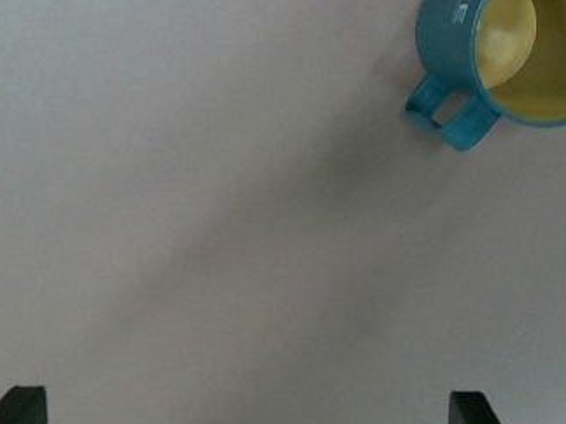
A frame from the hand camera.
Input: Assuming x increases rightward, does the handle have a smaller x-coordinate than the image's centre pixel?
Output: No.
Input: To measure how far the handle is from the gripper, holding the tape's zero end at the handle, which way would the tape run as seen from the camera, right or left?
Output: Left.
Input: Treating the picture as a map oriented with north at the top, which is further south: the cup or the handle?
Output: The handle.
